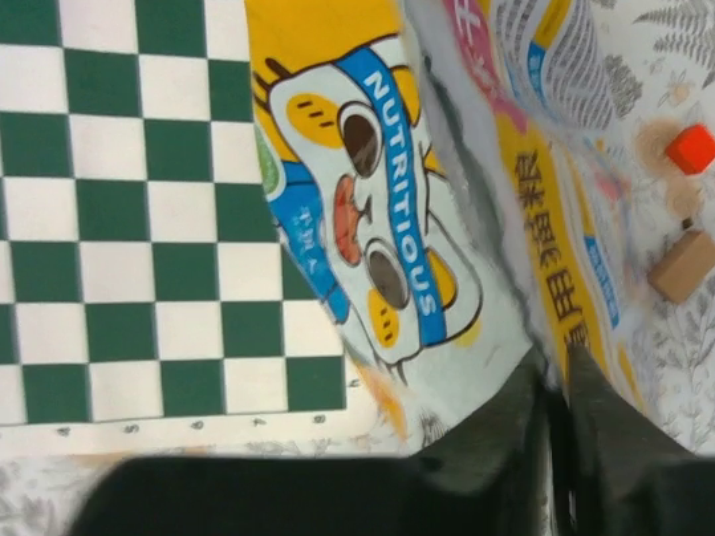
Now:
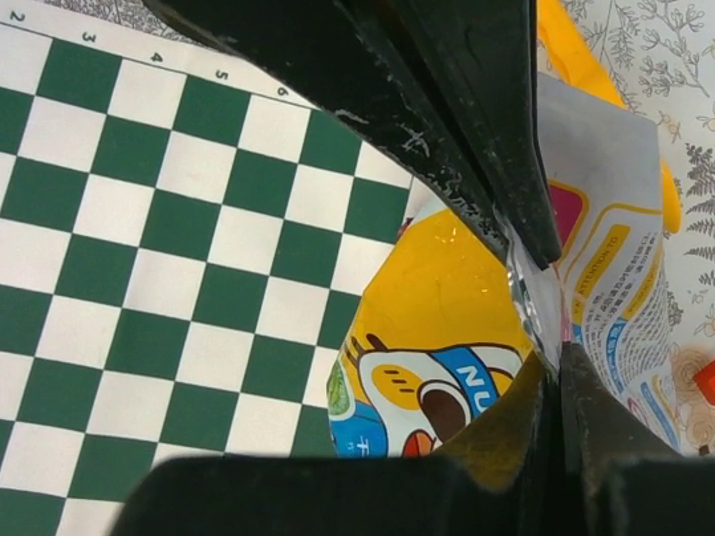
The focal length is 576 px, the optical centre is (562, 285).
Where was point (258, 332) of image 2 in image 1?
[215, 180]
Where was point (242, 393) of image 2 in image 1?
[218, 242]
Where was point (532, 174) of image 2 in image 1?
moved
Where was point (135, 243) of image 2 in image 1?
[63, 111]
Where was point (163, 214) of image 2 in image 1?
[81, 75]
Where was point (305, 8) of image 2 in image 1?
out of view
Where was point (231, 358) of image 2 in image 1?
[197, 210]
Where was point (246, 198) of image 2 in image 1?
[159, 43]
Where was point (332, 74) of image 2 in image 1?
moved
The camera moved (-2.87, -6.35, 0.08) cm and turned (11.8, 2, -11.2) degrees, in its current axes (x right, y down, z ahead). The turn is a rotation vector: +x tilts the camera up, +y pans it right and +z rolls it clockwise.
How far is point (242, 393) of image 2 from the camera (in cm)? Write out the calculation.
In image 1: (218, 242)
Lens distortion: small
With the camera's turn undone = (218, 242) rotated by (-11.8, -2, 11.2) degrees = (196, 291)
Disparity in y = 291 - 393 = -102 px
Pixels from centre = 291 - 285 = 6 px
Depth = (focal length × move down - pixels from centre × move ahead) / disparity = (576 × (-6.35) - 6 × 0.08) / (-102) = (-3657.6 - 0.48) / (-102) = -3658.08 / (-102) = 35.9 cm
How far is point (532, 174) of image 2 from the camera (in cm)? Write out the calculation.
In image 1: it moved, so can't triangulate
Estimated depth ≈ 11.0 cm
